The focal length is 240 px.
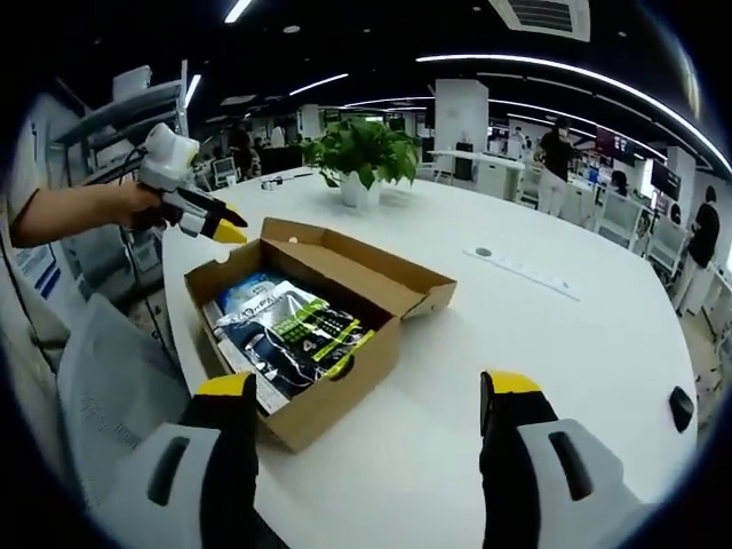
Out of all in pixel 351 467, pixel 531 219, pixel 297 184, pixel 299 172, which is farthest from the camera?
pixel 299 172

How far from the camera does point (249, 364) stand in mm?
203

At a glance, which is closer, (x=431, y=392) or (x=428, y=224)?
(x=431, y=392)

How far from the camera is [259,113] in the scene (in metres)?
5.075

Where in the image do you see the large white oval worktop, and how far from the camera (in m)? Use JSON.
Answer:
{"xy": [549, 366], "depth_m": 0.242}

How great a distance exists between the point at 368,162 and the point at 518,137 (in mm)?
5590

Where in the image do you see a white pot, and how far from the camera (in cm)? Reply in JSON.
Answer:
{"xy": [358, 196], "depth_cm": 76.2}

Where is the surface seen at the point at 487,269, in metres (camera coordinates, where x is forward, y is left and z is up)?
(0.452, -0.247, 0.002)

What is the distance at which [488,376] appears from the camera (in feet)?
0.298

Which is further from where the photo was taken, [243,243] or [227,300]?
[227,300]

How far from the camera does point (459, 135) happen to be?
465.6 centimetres

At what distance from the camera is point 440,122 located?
4.717 m

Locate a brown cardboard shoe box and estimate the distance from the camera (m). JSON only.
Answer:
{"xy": [332, 332], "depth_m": 0.246}

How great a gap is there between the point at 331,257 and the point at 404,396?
0.259 metres

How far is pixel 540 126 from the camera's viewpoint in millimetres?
4136

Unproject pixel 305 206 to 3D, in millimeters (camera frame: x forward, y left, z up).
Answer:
(826, 220, 229)

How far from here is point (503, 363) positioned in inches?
10.37

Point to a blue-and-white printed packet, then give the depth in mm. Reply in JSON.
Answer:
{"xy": [244, 293], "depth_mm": 351}

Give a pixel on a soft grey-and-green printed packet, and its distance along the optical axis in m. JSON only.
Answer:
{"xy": [292, 332], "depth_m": 0.243}

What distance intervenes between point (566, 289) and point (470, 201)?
0.571 m

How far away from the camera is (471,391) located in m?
0.236

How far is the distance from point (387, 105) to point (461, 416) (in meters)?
6.881
